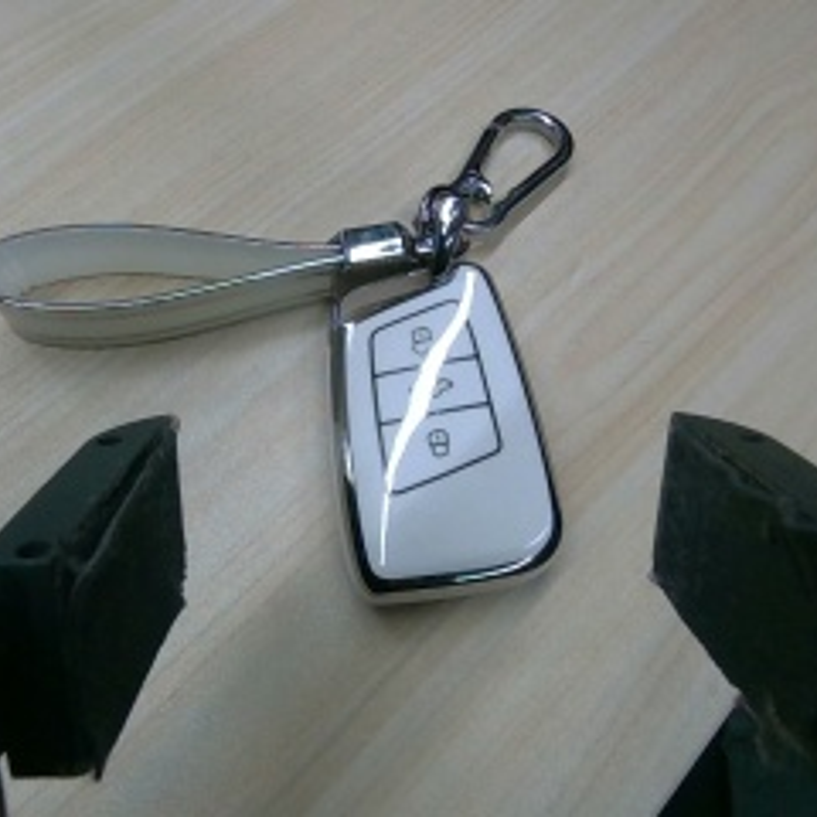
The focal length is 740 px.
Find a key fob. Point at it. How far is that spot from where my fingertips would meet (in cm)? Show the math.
Where the fingertips would meet: pixel (427, 458), depth ≈ 11.4 cm
Key fob: pixel (451, 508), depth ≈ 13.2 cm
Ahead = object depth - fingertip depth = 13.2 - 11.4 = 1.8 cm
Right of the fingertips ≈ 0.6 cm
Down from the fingertips ≈ 1.0 cm
Total distance = √(ahead² + right² + down²) = √(1.8² + 0.6² + 1.0²) = 2.1 cm
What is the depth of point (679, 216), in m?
0.179
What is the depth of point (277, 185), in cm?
17.7
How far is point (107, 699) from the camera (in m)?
0.074
